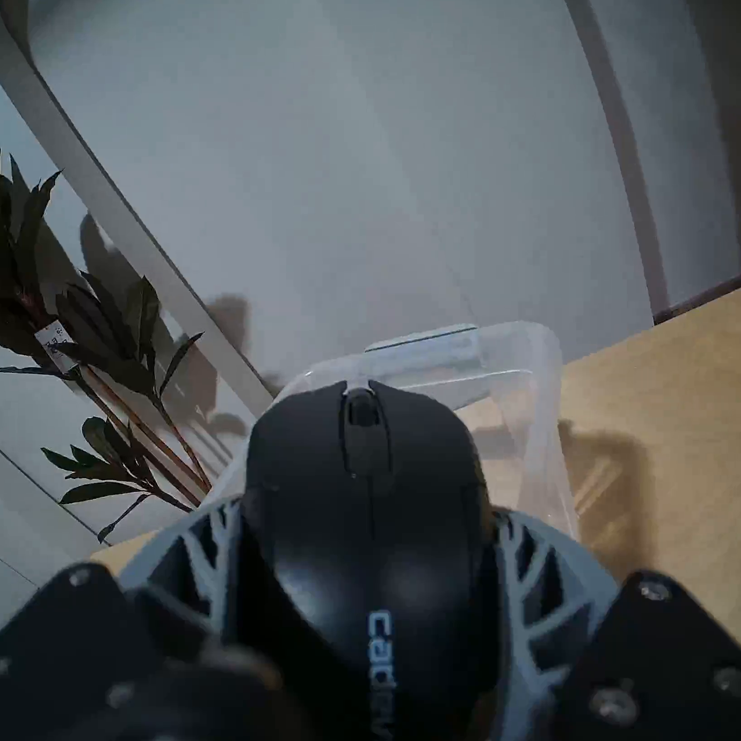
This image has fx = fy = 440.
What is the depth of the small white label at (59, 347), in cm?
111.8
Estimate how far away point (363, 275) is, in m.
1.45
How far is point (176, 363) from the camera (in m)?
1.31
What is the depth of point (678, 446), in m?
0.31
